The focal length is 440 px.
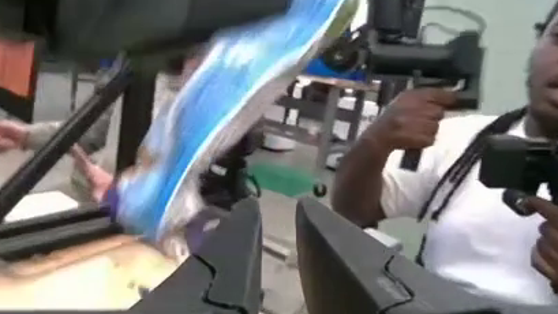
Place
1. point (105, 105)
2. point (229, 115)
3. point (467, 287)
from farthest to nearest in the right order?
point (467, 287), point (105, 105), point (229, 115)

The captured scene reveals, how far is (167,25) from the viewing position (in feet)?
0.501

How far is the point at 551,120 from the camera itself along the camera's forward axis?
0.726 metres

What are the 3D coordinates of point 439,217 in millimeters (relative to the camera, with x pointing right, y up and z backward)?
(286, -108, -831)

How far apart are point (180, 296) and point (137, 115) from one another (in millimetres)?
546

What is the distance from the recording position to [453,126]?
80.9cm

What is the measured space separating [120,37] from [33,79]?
373.5 centimetres

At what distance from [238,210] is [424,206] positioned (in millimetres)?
776

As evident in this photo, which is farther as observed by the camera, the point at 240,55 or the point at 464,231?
the point at 464,231

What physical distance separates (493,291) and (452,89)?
38.4cm

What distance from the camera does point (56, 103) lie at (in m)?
3.467

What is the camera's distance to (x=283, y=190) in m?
3.819

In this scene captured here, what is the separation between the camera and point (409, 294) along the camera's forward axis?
0.064 metres

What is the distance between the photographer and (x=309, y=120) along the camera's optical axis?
4.121m

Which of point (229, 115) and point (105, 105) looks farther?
point (105, 105)

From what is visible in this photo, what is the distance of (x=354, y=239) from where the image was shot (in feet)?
0.273

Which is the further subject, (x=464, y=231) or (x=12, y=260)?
(x=464, y=231)

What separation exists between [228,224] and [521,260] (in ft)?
2.535

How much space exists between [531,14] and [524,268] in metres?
1.285

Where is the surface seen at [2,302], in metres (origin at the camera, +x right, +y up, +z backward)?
(-0.263, -0.139, -0.399)

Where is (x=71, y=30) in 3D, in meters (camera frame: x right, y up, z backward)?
(-0.074, 0.045, -0.148)

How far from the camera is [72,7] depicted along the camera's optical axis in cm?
14.5

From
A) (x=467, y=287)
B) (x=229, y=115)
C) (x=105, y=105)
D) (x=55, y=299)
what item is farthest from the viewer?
(x=467, y=287)
